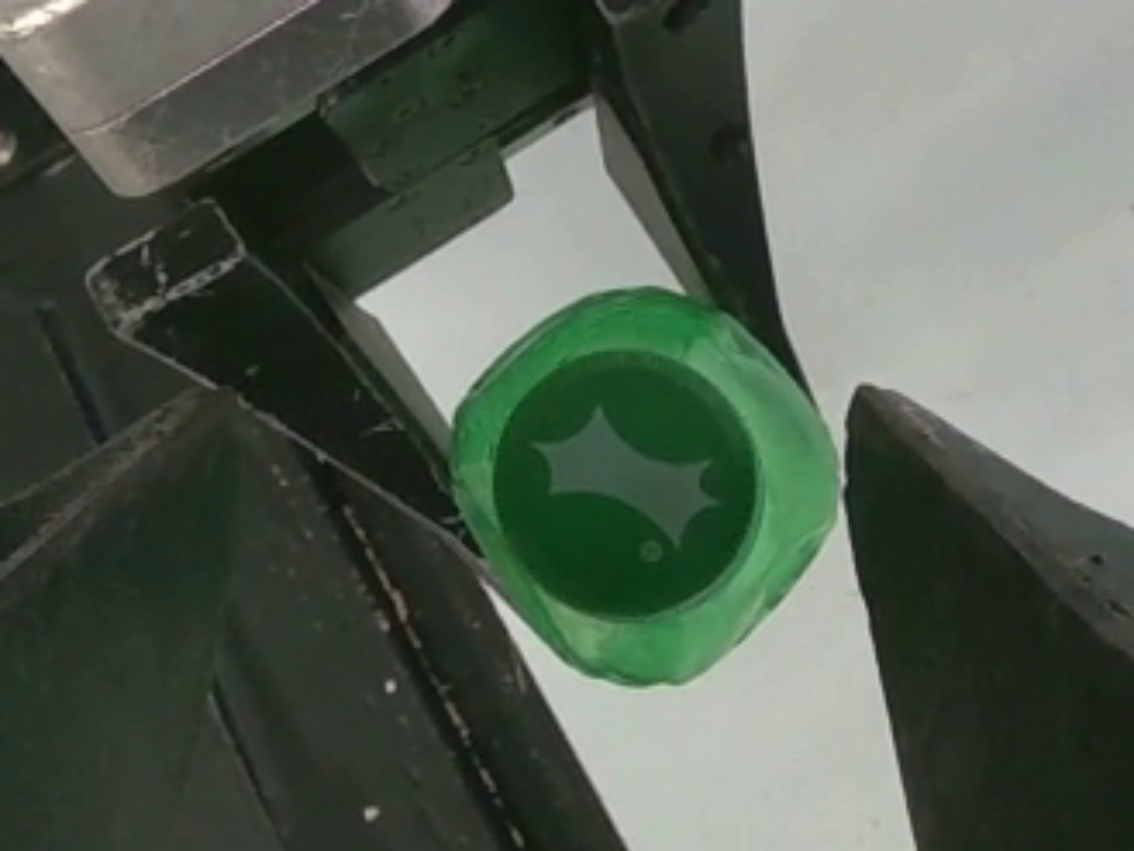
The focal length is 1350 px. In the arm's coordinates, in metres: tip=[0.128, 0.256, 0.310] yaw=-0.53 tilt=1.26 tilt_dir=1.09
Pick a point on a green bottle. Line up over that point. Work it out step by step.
Green bottle: pixel (646, 473)
Going straight down, the gripper lands at: (543, 425)
Error right in the picture ≈ 0.011 m
Error up in the picture ≈ -0.006 m
Picture right, in the arm's axes = (cos(yaw), sin(yaw)) = (cos(-0.53), sin(-0.53)) = (0.863, -0.506)
Picture up, in the arm's axes = (-sin(yaw), cos(yaw)) = (0.506, 0.863)
Move = error right × picture right + error up × picture up = 0.011 × (0.863, -0.506) + (-0.006) × (0.506, 0.863) = (0.006, -0.011) m
New position = tip + move = (0.128, 0.256) + (0.006, -0.011) = (0.134, 0.245) m
Length of the move = √(0.006² + (-0.011)²) = 0.013 m
Lined up before the move (within 0.02 m)? 0.013 < 0.02, so yes
